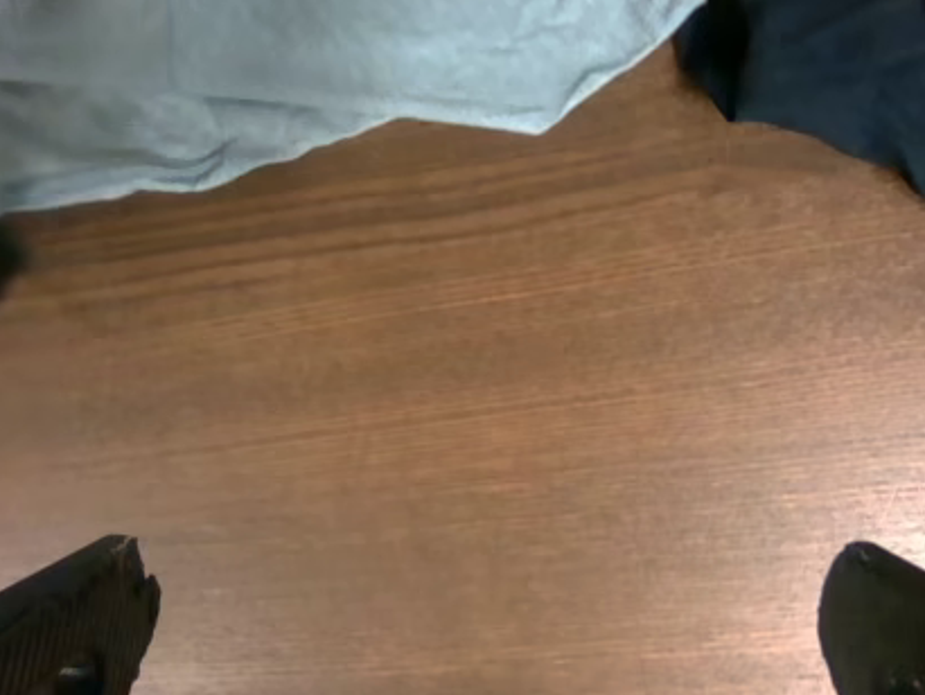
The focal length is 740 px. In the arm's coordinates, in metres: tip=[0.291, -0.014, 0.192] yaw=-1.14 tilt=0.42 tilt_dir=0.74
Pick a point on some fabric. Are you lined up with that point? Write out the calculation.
Fabric: pixel (43, 55)
Spot straight below the gripper: (556, 383)
Error right in the image ≈ -0.229 m
Error up in the image ≈ 0.141 m
Image right, in the arm's axes = (cos(yaw), sin(yaw)) = (cos(-1.14), sin(-1.14)) = (0.418, -0.909)
Image up, in the arm's axes = (-sin(yaw), cos(yaw)) = (0.909, 0.418)
Move = error right × image right + error up × image up = -0.229 × (0.418, -0.909) + 0.141 × (0.909, 0.418) = (0.032, 0.267) m
Goal = tip + move = (0.291, -0.014) + (0.032, 0.267) = (0.323, 0.253) m
Distance to move = √(0.032² + 0.267²) = 0.269 m
Lined up (within 0.02 m)? 0.269 ≥ 0.02, so no
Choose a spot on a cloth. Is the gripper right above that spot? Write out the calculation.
Cloth: pixel (815, 50)
Spot straight below the gripper: (556, 383)
Error right in the image ≈ 0.087 m
Error up in the image ≈ 0.118 m
Image right, in the arm's axes = (cos(yaw), sin(yaw)) = (cos(-1.14), sin(-1.14)) = (0.418, -0.909)
Image up, in the arm's axes = (-sin(yaw), cos(yaw)) = (0.909, 0.418)
Move = error right × image right + error up × image up = 0.087 × (0.418, -0.909) + 0.118 × (0.909, 0.418) = (0.144, -0.030) m
Goal = tip + move = (0.291, -0.014) + (0.144, -0.030) = (0.435, -0.044) m
Distance to move = √(0.144² + (-0.030)²) = 0.147 m
Lined up (within 0.02 m)? 0.147 ≥ 0.02, so no
